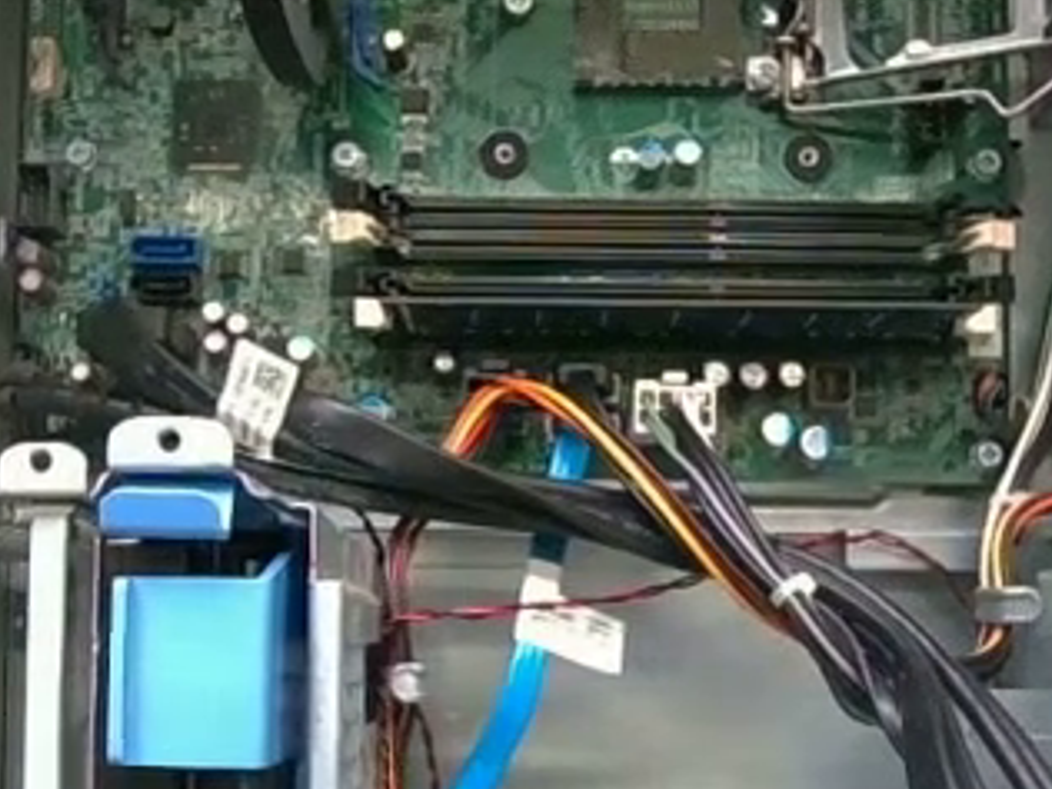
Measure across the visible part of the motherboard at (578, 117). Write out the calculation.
Actual span ≈ 24.2 cm
Edges: (27, 84), (1011, 143)
Span in pixels = sqrt((1011 - 27)^2 + (143 - 84)^2) = 986 px
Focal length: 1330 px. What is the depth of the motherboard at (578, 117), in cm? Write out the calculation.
Depth = focal length * actual span / span in pixels = 1330 * 24.2 / 986 = 32.6 cm
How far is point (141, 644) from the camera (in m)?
0.18
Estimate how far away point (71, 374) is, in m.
0.32
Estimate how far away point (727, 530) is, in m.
0.27
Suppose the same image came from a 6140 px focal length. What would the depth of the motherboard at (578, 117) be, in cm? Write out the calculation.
Depth = focal length * actual span / span in pixels = 6140 * 24.2 / 986 = 150.7 cm
